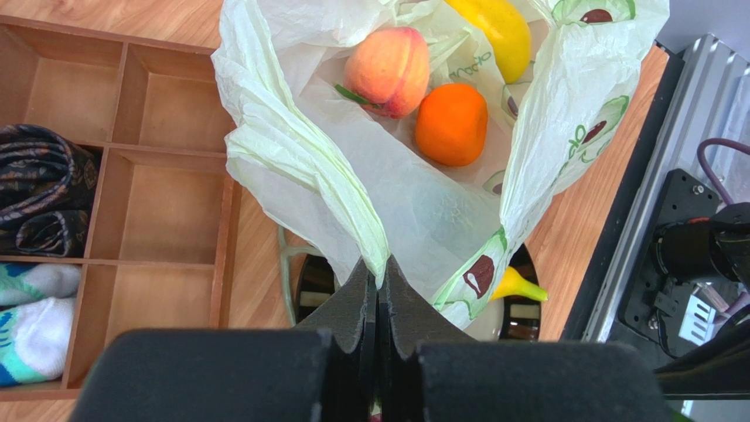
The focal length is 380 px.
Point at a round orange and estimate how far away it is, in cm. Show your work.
Position in the image: (452, 115)
Edge pixels: (445, 164), (458, 83)
Size in the image = √((458 - 445)² + (164 - 83)²) = 82 px
Physical size ≈ 7.0 cm
Distance from the camera = focal length · physical size / size in the image = 380 · 7.0 / 82 = 32.4 cm
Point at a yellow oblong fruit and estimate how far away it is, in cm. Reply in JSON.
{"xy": [511, 38], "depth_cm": 31.6}
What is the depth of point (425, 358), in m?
0.035
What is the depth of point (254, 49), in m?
0.144
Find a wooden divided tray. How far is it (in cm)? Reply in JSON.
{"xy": [120, 92], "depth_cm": 28.2}
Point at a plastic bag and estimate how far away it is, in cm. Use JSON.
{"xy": [334, 172], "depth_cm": 13.2}
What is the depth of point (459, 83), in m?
0.331
